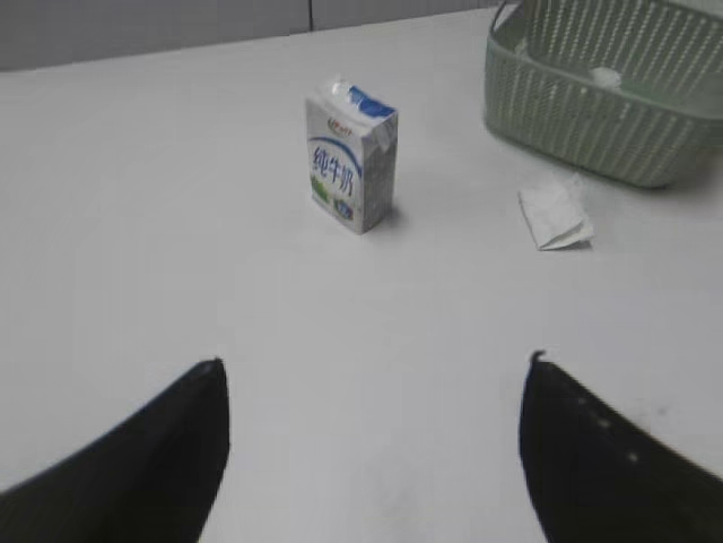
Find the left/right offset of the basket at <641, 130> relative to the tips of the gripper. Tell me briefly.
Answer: Roughly 210 mm to the right for the basket at <641, 130>.
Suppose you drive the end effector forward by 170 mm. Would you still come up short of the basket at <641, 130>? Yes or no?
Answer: Yes
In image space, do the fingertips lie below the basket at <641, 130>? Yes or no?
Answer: Yes.
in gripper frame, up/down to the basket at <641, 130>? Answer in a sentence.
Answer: Jog 11 mm up.
